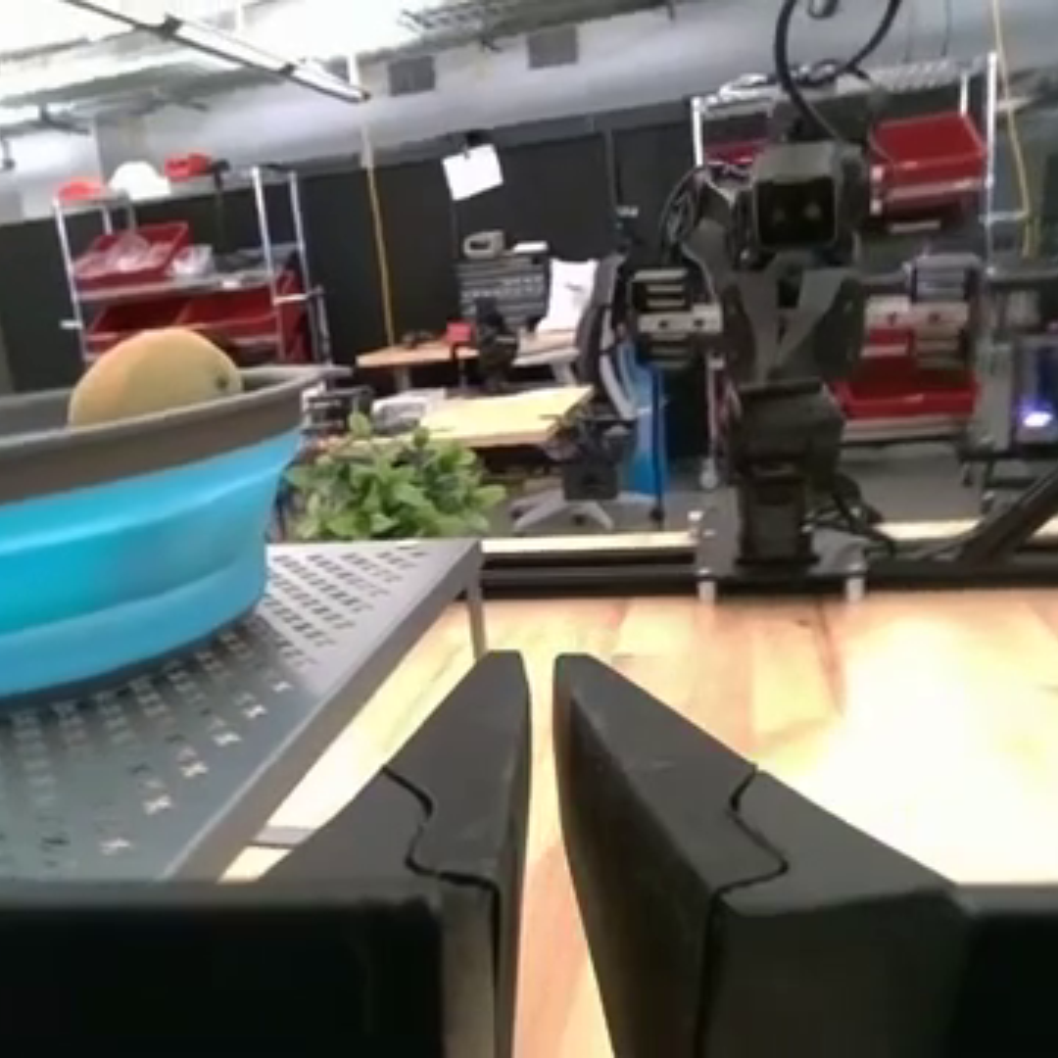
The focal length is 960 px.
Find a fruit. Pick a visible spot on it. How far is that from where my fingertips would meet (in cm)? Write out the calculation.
Where the fingertips would meet: at (543, 705), depth ≈ 11.0 cm
Fruit: at (163, 371), depth ≈ 34.7 cm
Forward = object depth - fingertip depth = 34.7 - 11.0 = 23.7 cm
Right of the fingertips ≈ -11.6 cm
Down from the fingertips ≈ -8.0 cm
Distance = sqrt(forward^2 + right^2 + down^2) = sqrt(23.7^2 + (-11.6)^2 + (-8.0)^2) = 27.6 cm
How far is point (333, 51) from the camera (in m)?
4.355
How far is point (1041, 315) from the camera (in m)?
3.600
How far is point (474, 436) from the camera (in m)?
2.043
